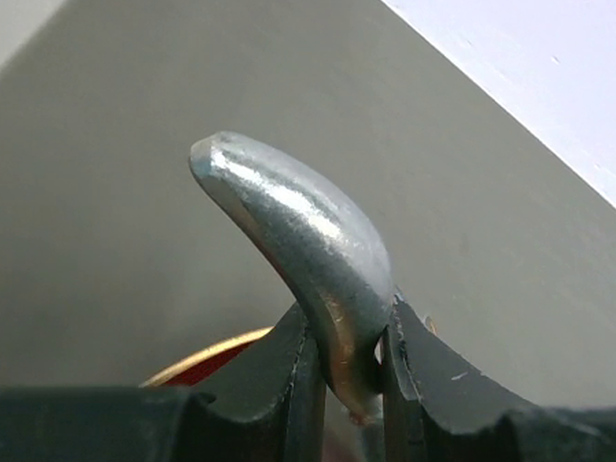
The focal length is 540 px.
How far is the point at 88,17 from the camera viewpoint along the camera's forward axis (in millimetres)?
252

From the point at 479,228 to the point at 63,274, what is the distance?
27.3 cm

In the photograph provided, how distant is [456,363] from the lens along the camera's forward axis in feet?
0.296

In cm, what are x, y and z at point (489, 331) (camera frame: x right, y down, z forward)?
(11.1, 6.1, 32.1)

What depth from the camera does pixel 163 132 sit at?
247 mm

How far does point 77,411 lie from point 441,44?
1.602 ft

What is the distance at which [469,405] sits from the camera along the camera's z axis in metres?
0.070

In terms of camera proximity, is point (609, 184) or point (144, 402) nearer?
point (144, 402)

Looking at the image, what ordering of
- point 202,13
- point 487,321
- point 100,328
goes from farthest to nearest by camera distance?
point 487,321
point 202,13
point 100,328

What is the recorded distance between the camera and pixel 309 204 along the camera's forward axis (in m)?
0.092

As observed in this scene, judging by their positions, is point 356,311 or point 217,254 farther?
point 217,254

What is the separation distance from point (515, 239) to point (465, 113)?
11.9 cm

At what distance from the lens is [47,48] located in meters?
0.231

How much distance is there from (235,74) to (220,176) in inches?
8.76

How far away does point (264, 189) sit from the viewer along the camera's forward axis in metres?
0.089

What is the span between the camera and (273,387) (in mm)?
81

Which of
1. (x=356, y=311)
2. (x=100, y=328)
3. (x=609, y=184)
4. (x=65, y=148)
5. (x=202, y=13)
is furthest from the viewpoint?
(x=609, y=184)

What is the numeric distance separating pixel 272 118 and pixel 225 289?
0.363 ft

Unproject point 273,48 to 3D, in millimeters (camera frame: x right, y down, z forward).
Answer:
(-20, -111, 326)

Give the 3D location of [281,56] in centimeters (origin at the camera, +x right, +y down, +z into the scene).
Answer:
(-1.5, -10.6, 32.7)

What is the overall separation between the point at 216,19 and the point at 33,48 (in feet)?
0.359

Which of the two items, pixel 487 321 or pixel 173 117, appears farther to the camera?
pixel 487 321

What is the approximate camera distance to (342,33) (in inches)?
15.12
